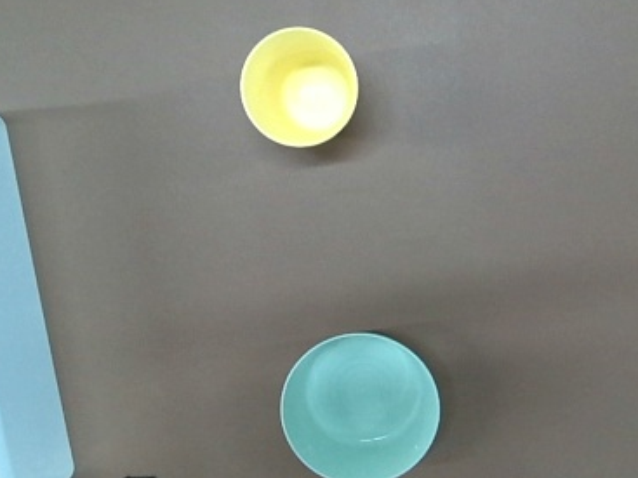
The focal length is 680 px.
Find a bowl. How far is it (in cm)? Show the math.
Location: (360, 402)
Edges: (280, 409), (438, 409)
Apparent size = 438 - 280 = 158 px
True size ≈ 12.4 cm
Depth = focal length * true size / apparent size = 680 * 12.4 / 158 = 53.4 cm
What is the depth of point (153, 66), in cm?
50.8
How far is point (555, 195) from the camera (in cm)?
52.4
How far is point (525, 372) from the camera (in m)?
0.547
